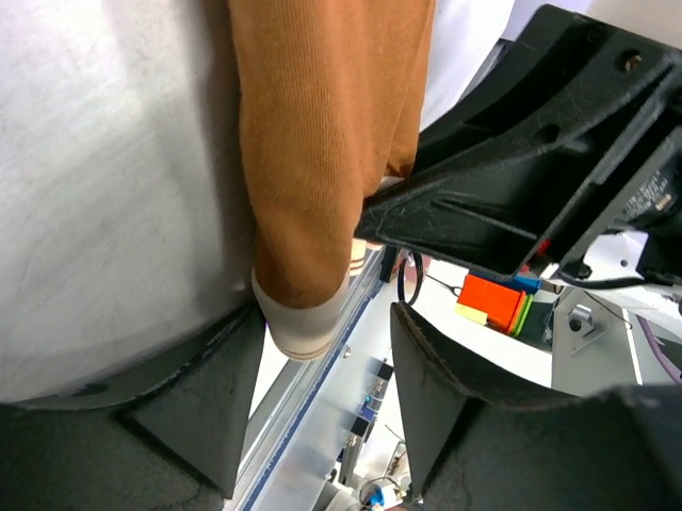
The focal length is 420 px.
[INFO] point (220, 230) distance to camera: 0.110 metres.
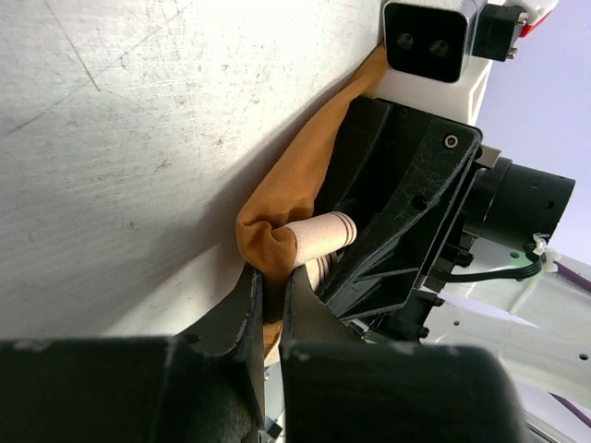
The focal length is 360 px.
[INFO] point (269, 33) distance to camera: 0.115 metres.
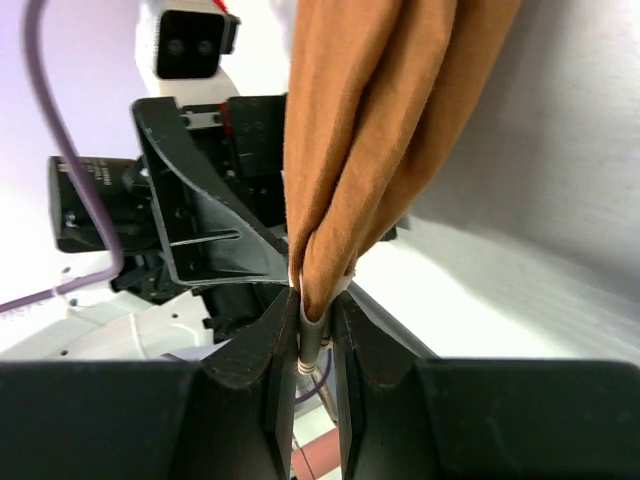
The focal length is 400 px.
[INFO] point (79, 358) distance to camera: 0.435 metres.
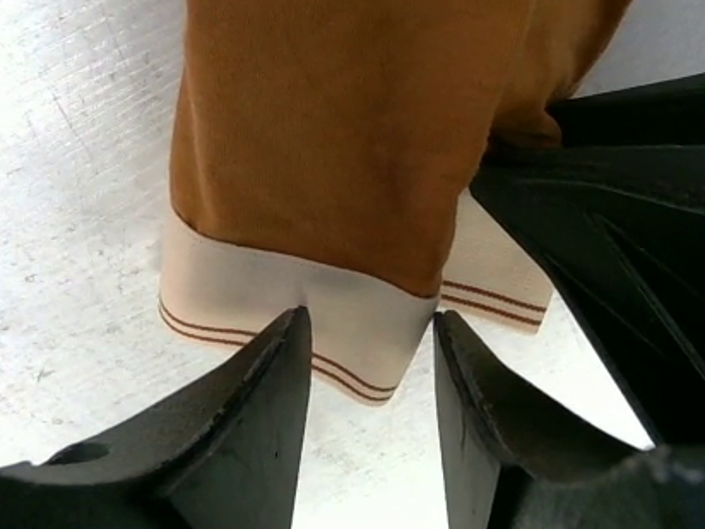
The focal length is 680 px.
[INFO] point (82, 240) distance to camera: 0.162 metres.
